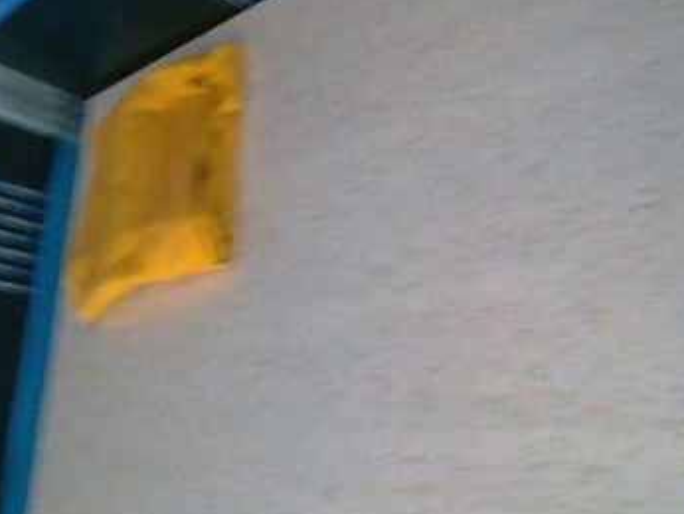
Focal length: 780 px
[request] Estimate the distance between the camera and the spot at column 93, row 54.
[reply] 78 centimeters
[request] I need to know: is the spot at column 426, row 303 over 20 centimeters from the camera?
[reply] Yes
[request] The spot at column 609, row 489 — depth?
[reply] 38 centimeters
